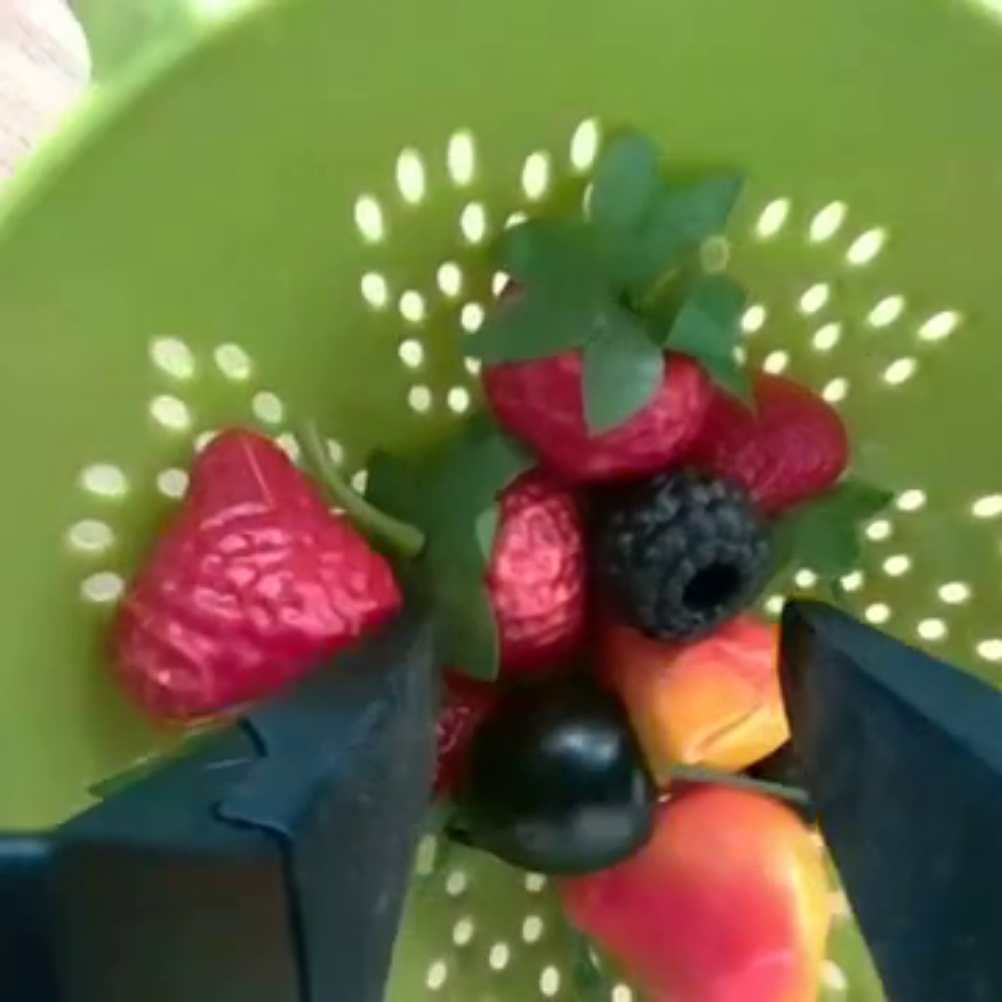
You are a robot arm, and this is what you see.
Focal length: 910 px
### How wide should I open the fingers to get around the dark berry located at [680, 541]? Round it.
2 cm

### Could you tell me how far apart the lime-green perforated bowl located at [218, 274] and the strawberry located at [265, 585] really are? Round it.
3 cm

